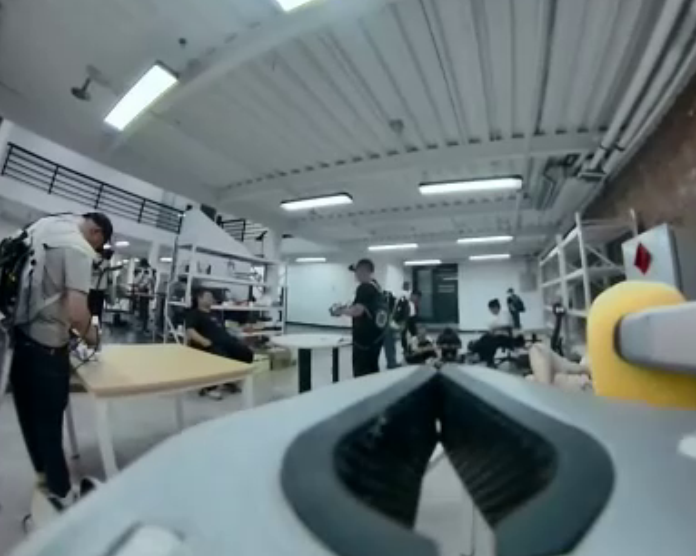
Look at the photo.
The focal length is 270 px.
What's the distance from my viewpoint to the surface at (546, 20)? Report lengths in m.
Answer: roughly 0.849m
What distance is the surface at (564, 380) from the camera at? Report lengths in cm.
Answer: roughly 139.0cm
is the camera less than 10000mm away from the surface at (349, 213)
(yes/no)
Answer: yes
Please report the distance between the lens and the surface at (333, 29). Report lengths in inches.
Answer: roughly 50.1in
